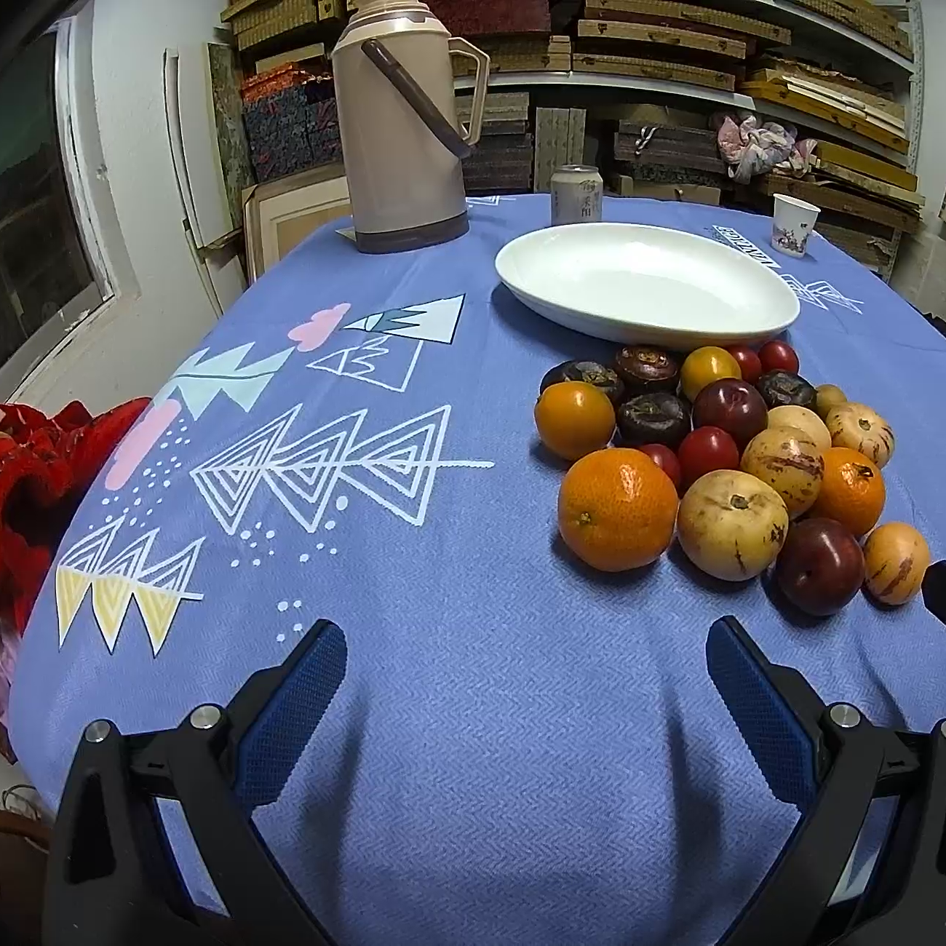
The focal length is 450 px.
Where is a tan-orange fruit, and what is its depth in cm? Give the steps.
Location: (617, 501)
Opposite edges: (618, 448), (618, 571)
Size in pixels = 571 - 448 = 123 px
Real size ≈ 4.6 cm
Depth = focal length × real size / size in pixels = 450 × 4.6 / 123 = 16.8 cm
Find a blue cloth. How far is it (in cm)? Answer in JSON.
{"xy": [527, 760], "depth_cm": 13.0}
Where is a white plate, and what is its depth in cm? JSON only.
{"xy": [629, 284], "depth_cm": 36.3}
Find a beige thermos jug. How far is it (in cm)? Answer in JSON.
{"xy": [402, 136], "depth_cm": 37.7}
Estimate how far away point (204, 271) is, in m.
1.08
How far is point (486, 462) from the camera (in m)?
0.23
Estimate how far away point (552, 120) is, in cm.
106.3
